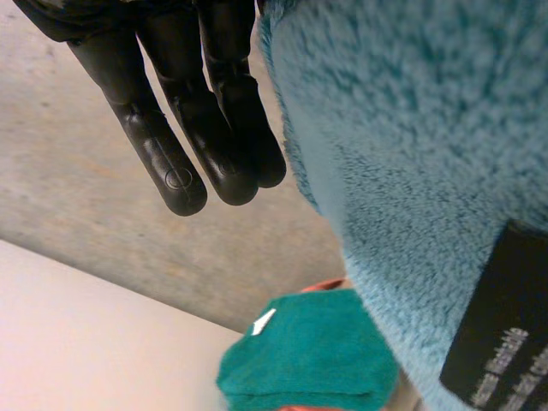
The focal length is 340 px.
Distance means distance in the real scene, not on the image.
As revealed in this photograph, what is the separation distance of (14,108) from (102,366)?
53.5 cm

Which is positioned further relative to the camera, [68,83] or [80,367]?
[68,83]

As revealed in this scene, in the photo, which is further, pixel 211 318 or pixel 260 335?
pixel 211 318

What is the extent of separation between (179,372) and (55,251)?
14.63 inches

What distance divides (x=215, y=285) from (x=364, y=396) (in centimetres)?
47.8

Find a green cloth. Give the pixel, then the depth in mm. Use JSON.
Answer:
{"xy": [308, 351], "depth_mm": 422}

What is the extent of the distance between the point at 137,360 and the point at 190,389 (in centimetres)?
11.2

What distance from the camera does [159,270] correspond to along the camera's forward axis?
74.8cm

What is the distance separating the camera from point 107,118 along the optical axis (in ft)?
2.272

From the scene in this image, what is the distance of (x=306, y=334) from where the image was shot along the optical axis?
1.511 feet

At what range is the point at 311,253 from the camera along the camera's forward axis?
790 mm

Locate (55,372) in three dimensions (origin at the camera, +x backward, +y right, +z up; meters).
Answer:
(-0.554, -0.366, -0.273)

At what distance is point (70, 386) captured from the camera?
1.802 feet

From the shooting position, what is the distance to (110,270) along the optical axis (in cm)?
73.3

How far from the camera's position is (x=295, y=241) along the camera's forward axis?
0.782m

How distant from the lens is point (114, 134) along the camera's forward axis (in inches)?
27.50

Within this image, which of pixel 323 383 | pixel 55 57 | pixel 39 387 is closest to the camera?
pixel 323 383

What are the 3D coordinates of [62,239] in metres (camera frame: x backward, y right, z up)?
(-0.712, -0.455, -0.066)
